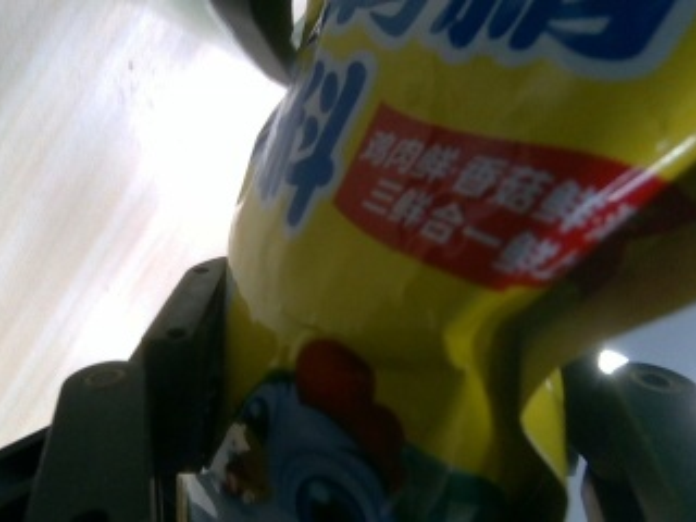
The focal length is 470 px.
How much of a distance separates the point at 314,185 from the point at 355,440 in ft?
0.117

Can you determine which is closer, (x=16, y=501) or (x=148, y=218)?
(x=16, y=501)

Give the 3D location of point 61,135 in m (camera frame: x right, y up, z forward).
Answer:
(-0.114, 0.050, 0.178)

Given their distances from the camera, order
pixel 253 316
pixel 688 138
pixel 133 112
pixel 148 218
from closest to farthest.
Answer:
1. pixel 688 138
2. pixel 253 316
3. pixel 133 112
4. pixel 148 218

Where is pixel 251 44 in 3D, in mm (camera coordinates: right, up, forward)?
(-24, 54, 117)

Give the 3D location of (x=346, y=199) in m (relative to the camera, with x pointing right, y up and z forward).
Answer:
(0.000, 0.008, 0.064)

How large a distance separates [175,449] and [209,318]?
0.022 meters

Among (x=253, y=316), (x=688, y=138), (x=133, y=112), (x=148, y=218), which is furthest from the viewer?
(x=148, y=218)

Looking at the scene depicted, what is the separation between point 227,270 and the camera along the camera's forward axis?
91mm

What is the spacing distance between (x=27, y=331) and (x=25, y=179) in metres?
0.092

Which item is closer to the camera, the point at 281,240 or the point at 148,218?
the point at 281,240

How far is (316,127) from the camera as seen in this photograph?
67mm

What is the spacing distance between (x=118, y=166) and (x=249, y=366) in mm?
183

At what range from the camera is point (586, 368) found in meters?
0.076

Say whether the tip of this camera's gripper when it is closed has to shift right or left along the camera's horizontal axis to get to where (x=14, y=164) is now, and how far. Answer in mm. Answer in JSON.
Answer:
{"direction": "left", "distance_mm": 122}

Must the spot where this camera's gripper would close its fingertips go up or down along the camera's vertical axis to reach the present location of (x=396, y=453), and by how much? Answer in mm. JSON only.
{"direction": "down", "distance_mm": 19}

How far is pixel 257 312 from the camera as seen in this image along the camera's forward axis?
0.075 metres

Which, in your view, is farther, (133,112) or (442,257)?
(133,112)

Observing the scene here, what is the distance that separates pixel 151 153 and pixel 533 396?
0.744 ft

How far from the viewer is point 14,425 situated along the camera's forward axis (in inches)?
10.30

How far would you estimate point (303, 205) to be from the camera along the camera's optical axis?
0.222 ft

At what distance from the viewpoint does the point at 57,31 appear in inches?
5.97

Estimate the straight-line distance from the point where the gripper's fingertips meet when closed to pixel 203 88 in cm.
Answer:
18.6

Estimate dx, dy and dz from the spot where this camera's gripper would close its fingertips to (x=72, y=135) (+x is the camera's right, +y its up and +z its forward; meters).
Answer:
(-0.110, 0.058, 0.070)

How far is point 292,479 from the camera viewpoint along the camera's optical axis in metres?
0.069

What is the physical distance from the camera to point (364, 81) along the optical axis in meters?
0.062
